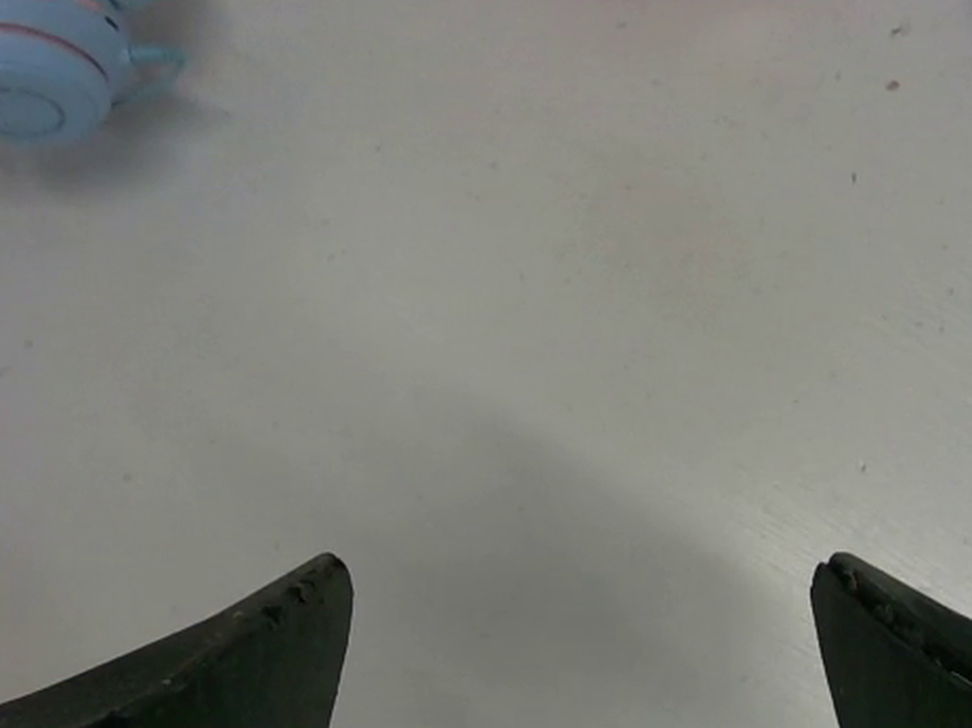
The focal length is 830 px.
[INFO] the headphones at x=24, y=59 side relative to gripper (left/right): Left
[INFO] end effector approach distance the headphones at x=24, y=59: 25.0 cm
